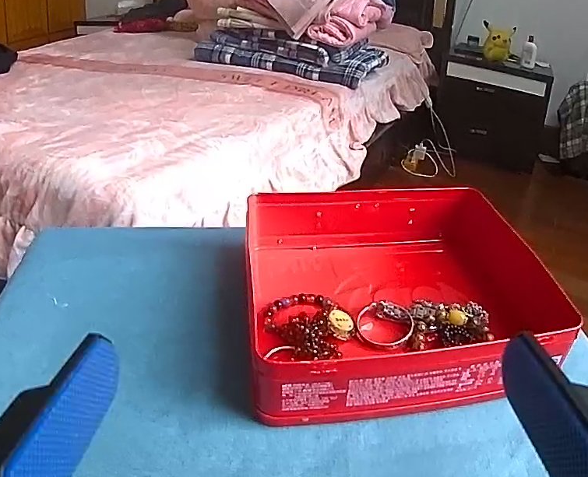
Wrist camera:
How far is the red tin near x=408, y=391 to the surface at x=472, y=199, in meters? 0.252 m
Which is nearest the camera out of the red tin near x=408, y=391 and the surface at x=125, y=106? the red tin near x=408, y=391
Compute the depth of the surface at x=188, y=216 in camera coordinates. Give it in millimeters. 817 mm
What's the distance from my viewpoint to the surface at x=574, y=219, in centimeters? 164.6 cm
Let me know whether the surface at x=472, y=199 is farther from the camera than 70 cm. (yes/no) no
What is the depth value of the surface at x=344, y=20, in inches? 51.7 in
